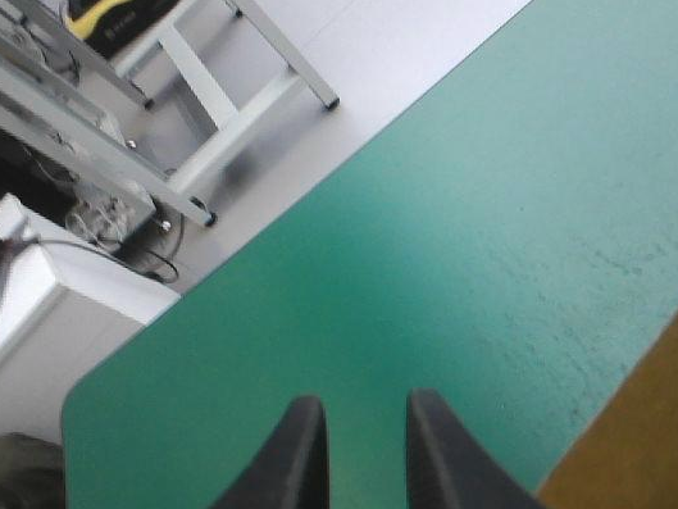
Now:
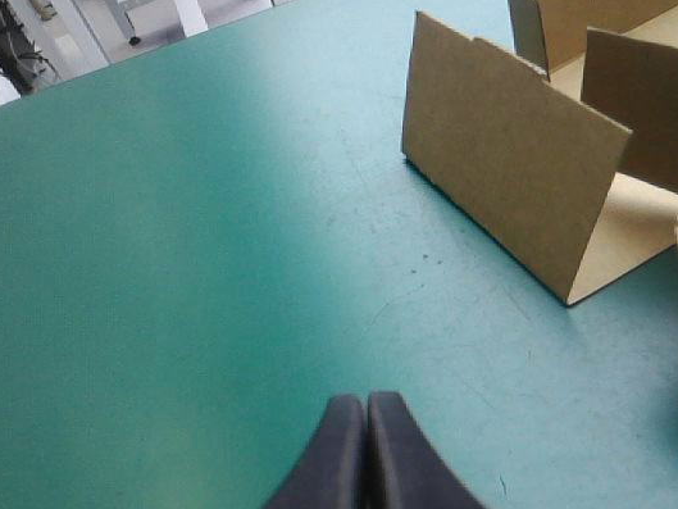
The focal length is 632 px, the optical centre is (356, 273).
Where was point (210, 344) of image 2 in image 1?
out of view
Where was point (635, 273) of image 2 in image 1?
out of view
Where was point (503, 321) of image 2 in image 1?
out of view
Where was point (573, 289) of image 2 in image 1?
out of view
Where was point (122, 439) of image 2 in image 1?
out of view
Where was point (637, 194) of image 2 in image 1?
out of view
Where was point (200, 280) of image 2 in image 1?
out of view
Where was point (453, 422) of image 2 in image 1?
out of view
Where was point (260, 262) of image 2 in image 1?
out of view
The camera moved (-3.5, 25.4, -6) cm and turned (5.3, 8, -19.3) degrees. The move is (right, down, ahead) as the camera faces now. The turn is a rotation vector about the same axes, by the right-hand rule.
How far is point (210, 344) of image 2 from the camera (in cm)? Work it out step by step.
In image 1: out of view, so can't triangulate
Estimated depth: about 38.8 cm
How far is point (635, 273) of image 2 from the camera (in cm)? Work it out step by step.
In image 1: out of view, so can't triangulate
Estimated depth: about 34.8 cm
